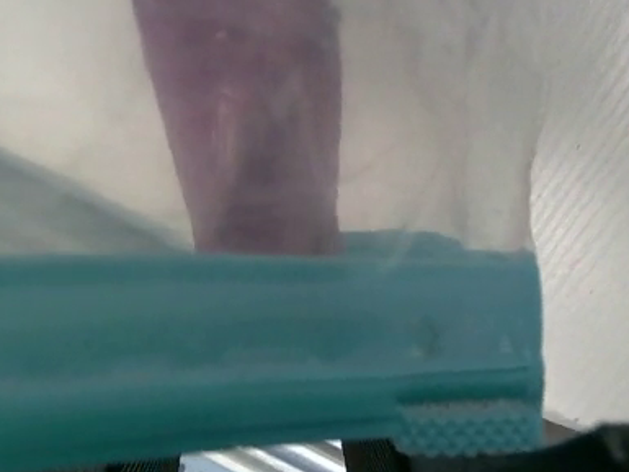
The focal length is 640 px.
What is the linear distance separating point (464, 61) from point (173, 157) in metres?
0.103

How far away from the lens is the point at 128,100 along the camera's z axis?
0.222 meters

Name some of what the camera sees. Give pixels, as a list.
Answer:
- zipper [124,353]

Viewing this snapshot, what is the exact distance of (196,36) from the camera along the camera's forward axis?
0.660ft

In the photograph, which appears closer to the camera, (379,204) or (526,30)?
(526,30)

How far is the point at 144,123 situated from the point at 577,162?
14.1 cm

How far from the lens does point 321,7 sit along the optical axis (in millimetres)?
188

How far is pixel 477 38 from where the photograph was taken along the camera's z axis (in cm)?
17.9

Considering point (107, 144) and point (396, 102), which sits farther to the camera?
point (107, 144)

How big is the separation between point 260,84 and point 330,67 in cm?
2.3

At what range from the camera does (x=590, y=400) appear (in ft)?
0.717

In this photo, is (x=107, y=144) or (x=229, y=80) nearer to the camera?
(x=229, y=80)

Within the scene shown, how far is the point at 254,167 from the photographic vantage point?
0.213 meters

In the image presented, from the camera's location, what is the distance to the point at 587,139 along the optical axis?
0.181 metres

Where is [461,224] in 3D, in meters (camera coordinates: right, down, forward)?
(0.046, -0.003, 0.207)

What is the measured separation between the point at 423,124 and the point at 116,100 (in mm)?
107

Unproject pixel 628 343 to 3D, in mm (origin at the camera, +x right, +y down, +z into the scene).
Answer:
(97, 34, 205)

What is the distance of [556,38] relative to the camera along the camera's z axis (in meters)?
0.172
